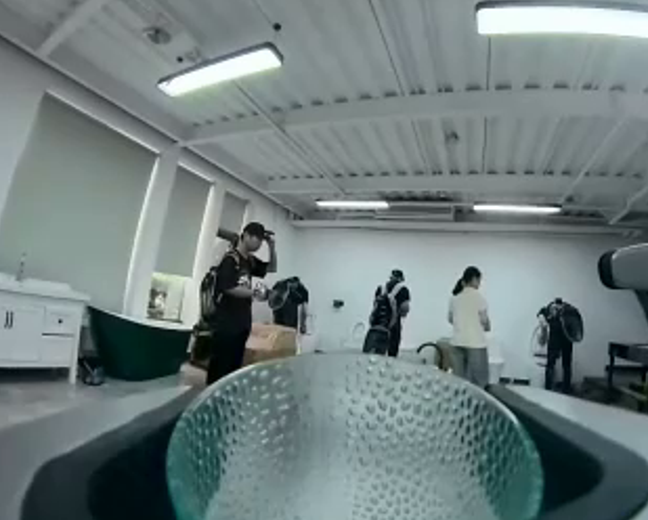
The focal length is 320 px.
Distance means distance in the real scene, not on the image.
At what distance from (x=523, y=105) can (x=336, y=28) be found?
156.5 centimetres

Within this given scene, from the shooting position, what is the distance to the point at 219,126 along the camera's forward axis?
3.375 meters

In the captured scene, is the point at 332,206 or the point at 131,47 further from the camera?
the point at 332,206

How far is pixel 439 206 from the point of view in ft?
15.446

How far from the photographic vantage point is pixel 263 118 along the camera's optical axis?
122.64 inches

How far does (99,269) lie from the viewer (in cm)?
309.6

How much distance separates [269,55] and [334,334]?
4.540 metres

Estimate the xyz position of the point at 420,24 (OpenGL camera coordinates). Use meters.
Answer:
(0.612, 1.553, -1.709)

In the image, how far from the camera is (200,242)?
4.429 metres

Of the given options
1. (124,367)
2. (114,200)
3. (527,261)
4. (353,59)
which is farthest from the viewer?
(527,261)

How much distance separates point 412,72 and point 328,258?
3.777 metres

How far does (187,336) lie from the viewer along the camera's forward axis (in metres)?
3.419

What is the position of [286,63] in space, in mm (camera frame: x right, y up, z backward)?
(-332, 1596, -2323)

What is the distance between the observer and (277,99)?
285.2cm

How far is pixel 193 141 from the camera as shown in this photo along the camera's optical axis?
11.569 feet

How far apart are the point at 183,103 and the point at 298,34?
1.713 m

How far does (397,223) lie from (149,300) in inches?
150.32

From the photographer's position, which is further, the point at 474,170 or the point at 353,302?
the point at 353,302

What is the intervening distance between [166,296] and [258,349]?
5.588 ft

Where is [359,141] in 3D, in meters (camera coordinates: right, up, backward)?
(0.397, 1.359, -3.458)

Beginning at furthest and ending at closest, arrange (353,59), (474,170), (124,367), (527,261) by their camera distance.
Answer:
(527,261)
(474,170)
(124,367)
(353,59)

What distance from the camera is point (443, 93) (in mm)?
2343

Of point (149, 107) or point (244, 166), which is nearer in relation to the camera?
point (149, 107)
